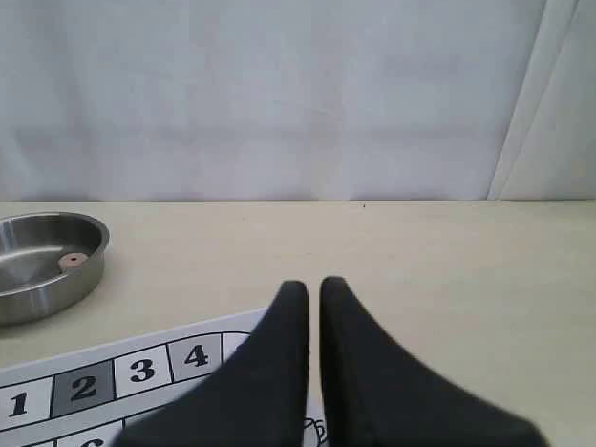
The camera is separated from the surface at 271,195 by 73.5cm.
The surface at 313,338 lies at roughly 44.4cm from the camera.
Comparing the surface at 238,193 and the surface at 184,313, the smaller distance from the camera belongs to the surface at 184,313.
The z-distance from the camera to the surface at 301,344 is 8.8cm.
The scene depth at the surface at 382,25 is 62.0cm.
The surface at 357,235 has a depth from the camera of 62.8cm.
The surface at 357,235 and the surface at 271,195 are 17.2cm apart.
